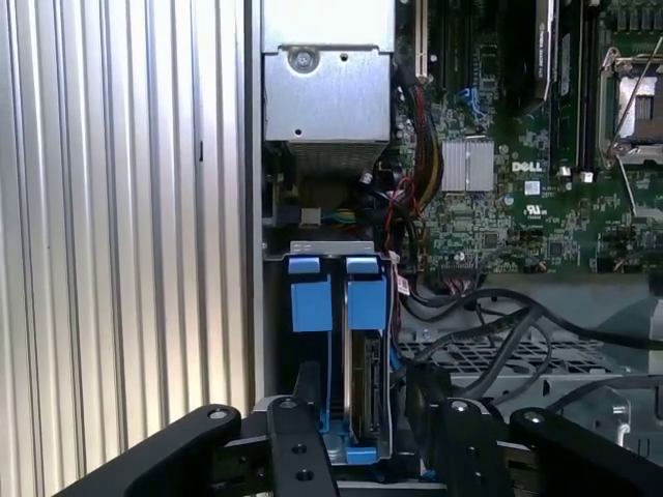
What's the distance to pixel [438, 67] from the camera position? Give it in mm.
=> Pixel [438, 67] sits about 340 mm away.
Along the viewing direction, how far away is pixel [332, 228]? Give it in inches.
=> It's 11.2 in away.
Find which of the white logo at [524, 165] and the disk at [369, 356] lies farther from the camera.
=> The white logo, it's more distant.
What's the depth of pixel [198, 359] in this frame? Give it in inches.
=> Approximately 14.8 in.
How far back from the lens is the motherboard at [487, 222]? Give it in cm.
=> Depth: 35.1 cm.
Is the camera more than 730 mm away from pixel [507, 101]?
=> No
